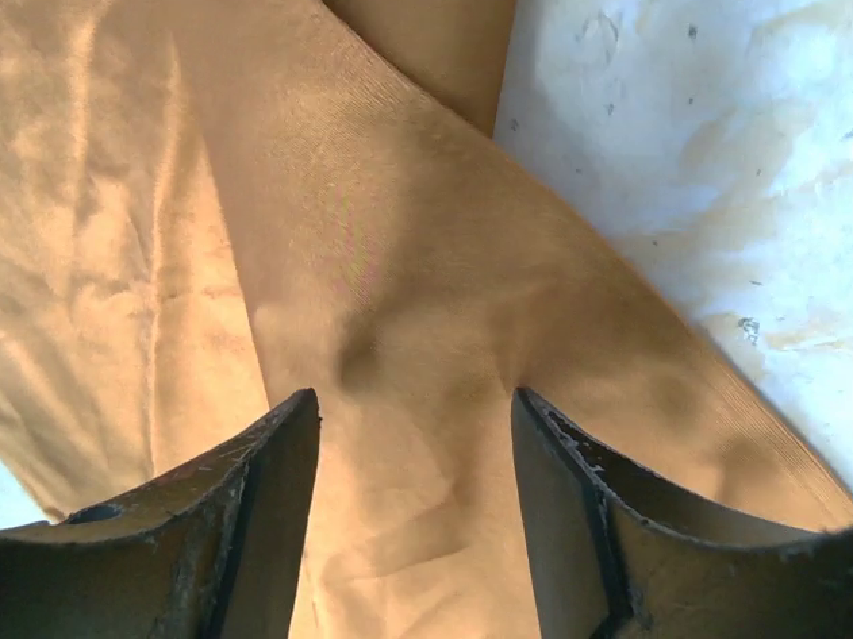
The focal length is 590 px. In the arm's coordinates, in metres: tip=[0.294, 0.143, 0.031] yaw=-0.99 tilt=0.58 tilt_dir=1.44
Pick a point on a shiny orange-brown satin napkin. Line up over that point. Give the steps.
Shiny orange-brown satin napkin: at (89, 124)
Spot straight below the gripper: (436, 373)
Error right in the image ≈ -0.118 m
Error up in the image ≈ 0.055 m
Image right, in the arm's axes = (cos(yaw), sin(yaw)) = (cos(-0.99), sin(-0.99)) = (0.549, -0.836)
Image up, in the arm's axes = (-sin(yaw), cos(yaw)) = (0.836, 0.549)
Move = error right × image right + error up × image up = -0.118 × (0.549, -0.836) + 0.055 × (0.836, 0.549) = (-0.019, 0.129) m
New position = tip + move = (0.294, 0.143) + (-0.019, 0.129) = (0.275, 0.272) m
Distance to move = √((-0.019)² + 0.129²) = 0.130 m
Lined up to begin with (within 0.02 m)? 0.130 ≥ 0.02, so no
